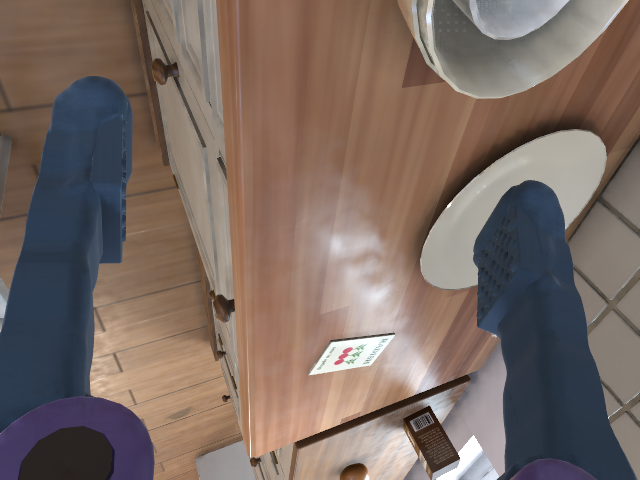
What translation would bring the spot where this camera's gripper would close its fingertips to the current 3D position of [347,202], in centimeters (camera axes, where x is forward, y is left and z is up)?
(29.2, -2.4, 1.5)

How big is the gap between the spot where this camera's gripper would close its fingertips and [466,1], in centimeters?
18.1

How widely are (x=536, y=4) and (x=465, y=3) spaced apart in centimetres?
6.0

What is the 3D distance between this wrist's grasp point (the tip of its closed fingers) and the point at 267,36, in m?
0.189

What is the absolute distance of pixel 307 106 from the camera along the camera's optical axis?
336 millimetres

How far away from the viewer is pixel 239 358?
59.4cm

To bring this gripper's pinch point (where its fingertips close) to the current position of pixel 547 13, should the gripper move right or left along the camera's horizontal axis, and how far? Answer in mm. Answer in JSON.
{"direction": "right", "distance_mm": 134}

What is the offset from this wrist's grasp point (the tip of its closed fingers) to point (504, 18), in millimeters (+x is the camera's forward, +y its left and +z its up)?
(152, -111, 115)

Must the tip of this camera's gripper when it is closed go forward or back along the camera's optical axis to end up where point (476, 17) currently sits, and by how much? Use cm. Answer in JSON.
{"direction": "forward", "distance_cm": 12.5}

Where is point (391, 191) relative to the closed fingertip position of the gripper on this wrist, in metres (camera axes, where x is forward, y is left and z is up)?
(0.306, -0.066, 0.026)

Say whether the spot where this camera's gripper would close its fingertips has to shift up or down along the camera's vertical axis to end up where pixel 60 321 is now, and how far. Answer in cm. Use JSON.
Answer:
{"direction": "down", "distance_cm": 3.0}

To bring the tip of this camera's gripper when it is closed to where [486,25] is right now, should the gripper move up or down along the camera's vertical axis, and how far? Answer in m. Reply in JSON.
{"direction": "up", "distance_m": 0.102}

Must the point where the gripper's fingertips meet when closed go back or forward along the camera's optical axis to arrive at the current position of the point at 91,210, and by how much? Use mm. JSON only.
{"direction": "back", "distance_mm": 46}

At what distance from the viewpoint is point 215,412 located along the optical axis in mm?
2681

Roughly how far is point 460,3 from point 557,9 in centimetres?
6.2

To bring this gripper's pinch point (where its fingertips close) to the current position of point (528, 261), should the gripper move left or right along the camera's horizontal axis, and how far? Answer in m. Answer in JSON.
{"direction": "right", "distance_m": 0.047}

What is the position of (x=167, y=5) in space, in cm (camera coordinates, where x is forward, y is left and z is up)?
(65.9, 21.1, 32.4)

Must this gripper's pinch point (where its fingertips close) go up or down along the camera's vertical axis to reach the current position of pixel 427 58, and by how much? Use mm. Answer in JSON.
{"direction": "up", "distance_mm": 85}

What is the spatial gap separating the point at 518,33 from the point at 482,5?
3.1 centimetres

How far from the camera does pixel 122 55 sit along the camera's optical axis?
1140 mm
